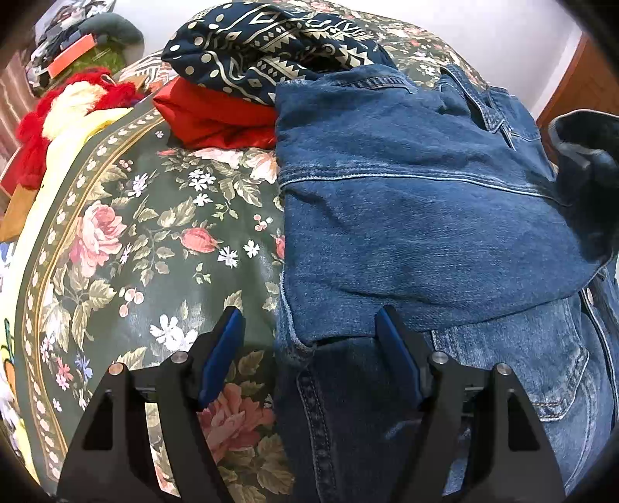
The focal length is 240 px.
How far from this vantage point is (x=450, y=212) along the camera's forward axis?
0.114 metres

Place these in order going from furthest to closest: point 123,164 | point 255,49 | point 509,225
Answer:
point 123,164 > point 255,49 > point 509,225

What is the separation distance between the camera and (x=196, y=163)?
18.1cm

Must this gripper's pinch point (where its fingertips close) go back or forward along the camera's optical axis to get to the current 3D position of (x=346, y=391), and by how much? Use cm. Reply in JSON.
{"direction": "back", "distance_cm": 3.2}

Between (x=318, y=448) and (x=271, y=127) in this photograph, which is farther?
(x=271, y=127)

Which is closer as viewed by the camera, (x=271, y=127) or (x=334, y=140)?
(x=334, y=140)

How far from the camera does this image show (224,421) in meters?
0.101

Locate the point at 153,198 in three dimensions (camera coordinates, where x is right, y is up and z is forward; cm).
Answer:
(-11.6, 3.8, 14.5)

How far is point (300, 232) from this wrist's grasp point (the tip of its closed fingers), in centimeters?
4.6

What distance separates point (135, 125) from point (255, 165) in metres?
0.154

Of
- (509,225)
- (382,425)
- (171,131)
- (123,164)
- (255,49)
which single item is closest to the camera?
(382,425)

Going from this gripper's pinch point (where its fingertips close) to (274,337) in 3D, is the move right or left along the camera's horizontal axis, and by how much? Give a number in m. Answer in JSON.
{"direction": "left", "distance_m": 0.020}

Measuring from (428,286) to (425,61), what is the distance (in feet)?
1.266

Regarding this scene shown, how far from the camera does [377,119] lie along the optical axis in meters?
0.154

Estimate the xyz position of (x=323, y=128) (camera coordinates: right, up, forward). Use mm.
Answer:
(10, 90, 160)

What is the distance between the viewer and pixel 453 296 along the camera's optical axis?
94 millimetres

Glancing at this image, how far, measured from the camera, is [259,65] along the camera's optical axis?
141mm

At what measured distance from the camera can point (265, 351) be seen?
4.86 inches

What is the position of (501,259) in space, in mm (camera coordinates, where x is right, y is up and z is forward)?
(102, -5, 96)

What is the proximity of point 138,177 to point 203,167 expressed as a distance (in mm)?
60

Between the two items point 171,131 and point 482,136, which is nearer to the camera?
point 482,136

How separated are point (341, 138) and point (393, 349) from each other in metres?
0.139

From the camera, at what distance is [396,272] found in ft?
0.354

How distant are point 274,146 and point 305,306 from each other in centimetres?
16.1

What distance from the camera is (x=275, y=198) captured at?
0.606 ft

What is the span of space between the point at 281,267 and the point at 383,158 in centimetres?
10.3

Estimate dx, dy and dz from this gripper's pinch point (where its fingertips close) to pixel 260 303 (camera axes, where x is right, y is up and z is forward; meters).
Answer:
(-0.029, 0.002, 0.008)
